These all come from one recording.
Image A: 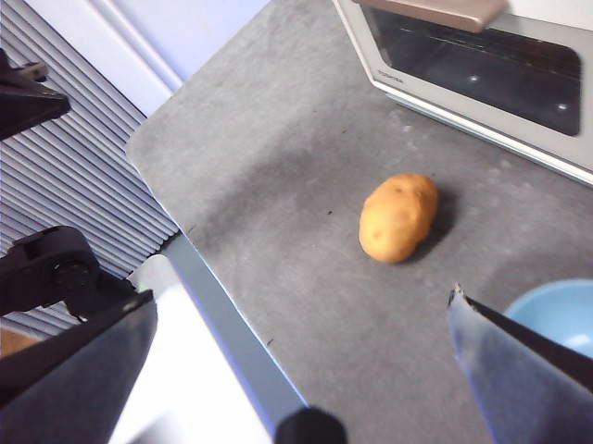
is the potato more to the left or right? right
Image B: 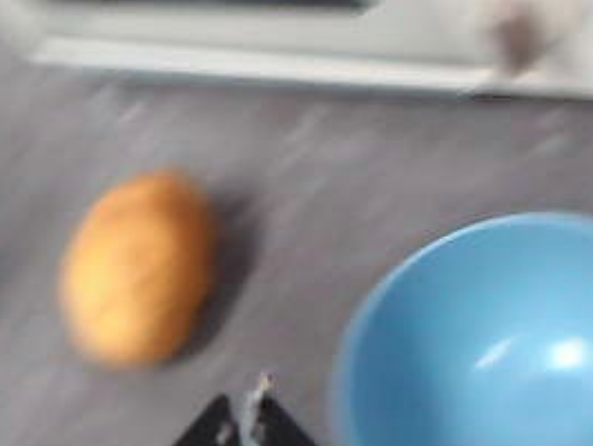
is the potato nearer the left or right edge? left
